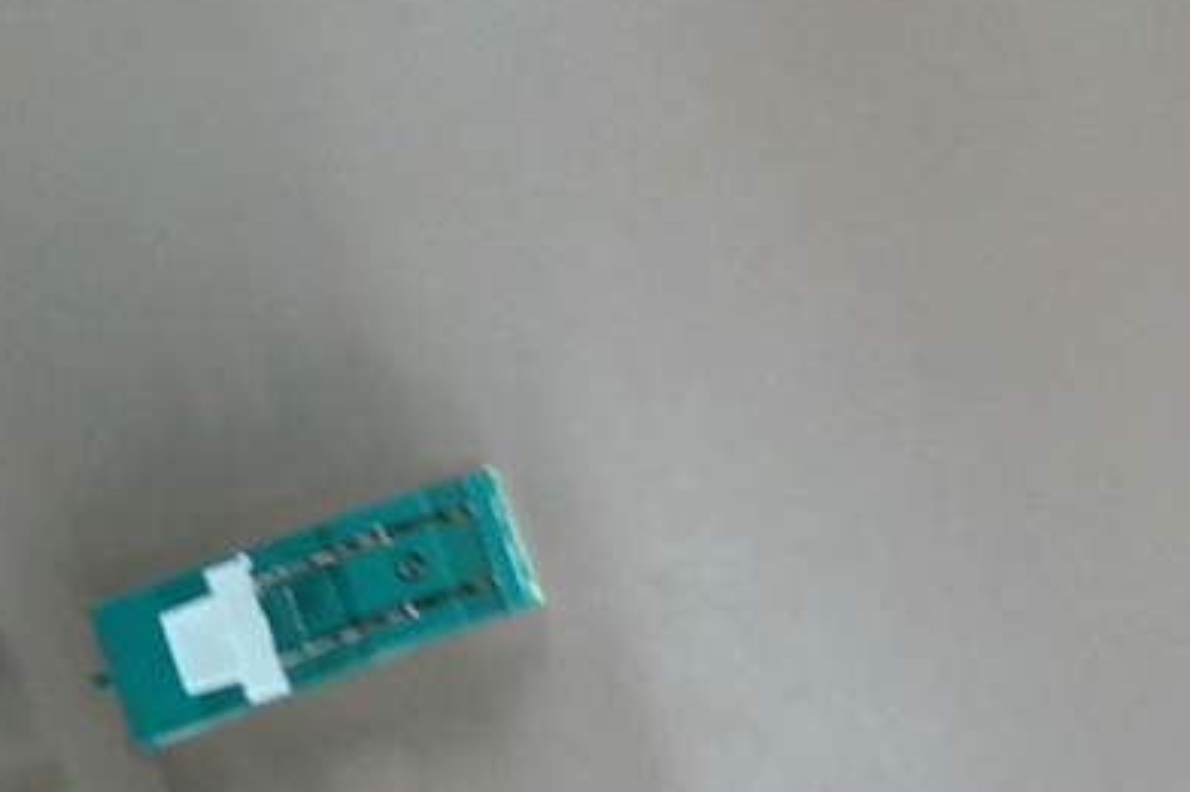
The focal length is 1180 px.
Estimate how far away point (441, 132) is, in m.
0.38
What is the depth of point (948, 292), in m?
0.40
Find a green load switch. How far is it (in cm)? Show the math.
Pixel: (241, 632)
Endpoints: (112, 681), (515, 529)
Size in pixels = √((515 − 112)² + (681 − 529)²) = 431 px
Physical size ≈ 12.1 cm
Distance from the camera = focal length × physical size / size in pixels = 1180 × 12.1 / 431 = 33.1 cm
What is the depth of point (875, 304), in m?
0.40
